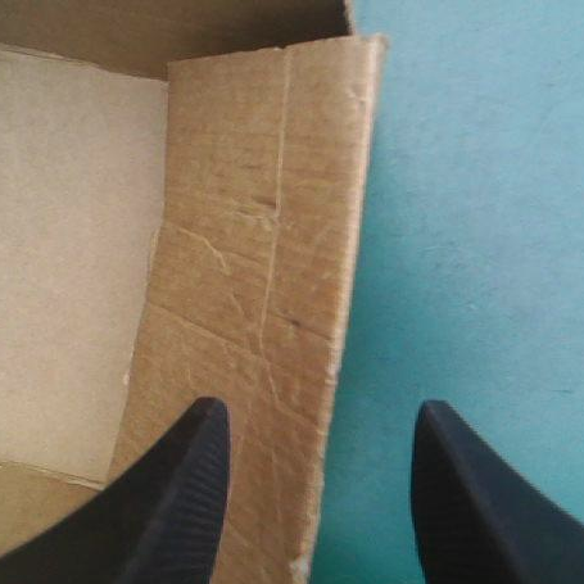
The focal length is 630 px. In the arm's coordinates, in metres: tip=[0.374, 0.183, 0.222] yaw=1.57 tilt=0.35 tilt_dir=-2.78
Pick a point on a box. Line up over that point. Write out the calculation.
Box: at (85, 298)
Where the gripper would land: (358, 346)
Offset right in the image ≈ -0.112 m
Offset up in the image ≈ 0.017 m
Image right, in the arm's axes = (cos(yaw), sin(yaw)) = (cos(1.57), sin(1.57)) = (0.001, 1.000)
Image up, in the arm's axes = (-sin(yaw), cos(yaw)) = (-1.000, 0.001)
Move = offset right * image right + offset up * image up = -0.112 * (0.001, 1.000) + 0.017 * (-1.000, 0.001) = (-0.017, -0.112) m
New position = tip + move = (0.374, 0.183) + (-0.017, -0.112) = (0.357, 0.071) m
Length of the move = sqrt((-0.017)^2 + (-0.112)^2) = 0.113 m
Already lined up (within 0.02 m)? 0.113 >= 0.02, so no
